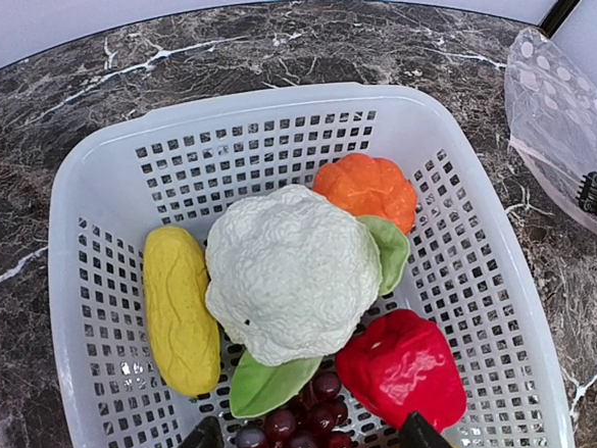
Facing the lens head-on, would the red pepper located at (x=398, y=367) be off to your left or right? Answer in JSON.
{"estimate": "left"}
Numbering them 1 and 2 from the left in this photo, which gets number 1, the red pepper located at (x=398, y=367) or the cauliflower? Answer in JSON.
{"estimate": "the cauliflower"}
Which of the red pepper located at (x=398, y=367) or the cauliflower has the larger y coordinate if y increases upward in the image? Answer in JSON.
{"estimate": "the cauliflower"}
